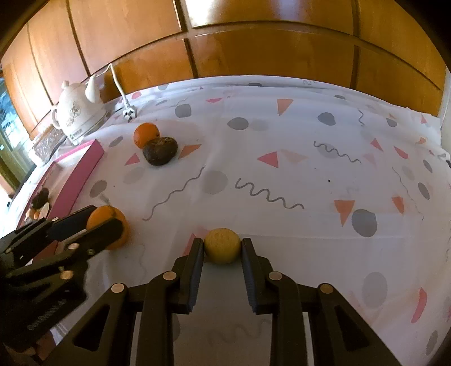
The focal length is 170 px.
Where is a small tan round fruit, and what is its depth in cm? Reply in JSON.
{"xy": [221, 243], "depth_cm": 10.9}
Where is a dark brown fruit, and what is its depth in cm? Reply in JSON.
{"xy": [158, 150], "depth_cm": 19.0}
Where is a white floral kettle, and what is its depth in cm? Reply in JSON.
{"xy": [85, 116], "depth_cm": 31.6}
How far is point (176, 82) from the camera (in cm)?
34.1
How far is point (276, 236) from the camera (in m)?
0.128
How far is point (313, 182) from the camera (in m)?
0.154
